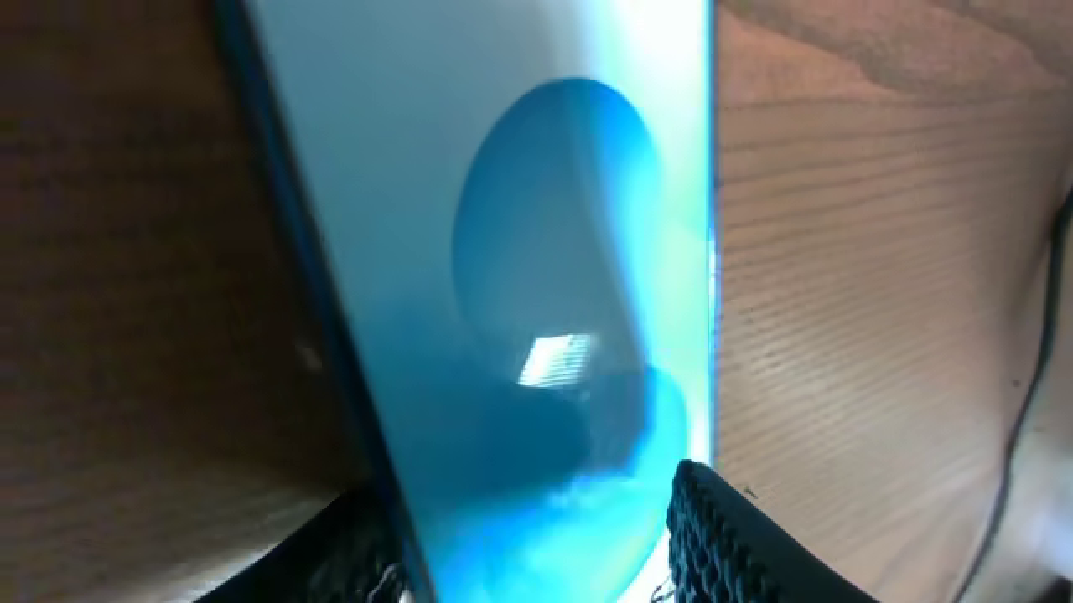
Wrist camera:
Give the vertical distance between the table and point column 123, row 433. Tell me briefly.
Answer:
It's 0 cm up.
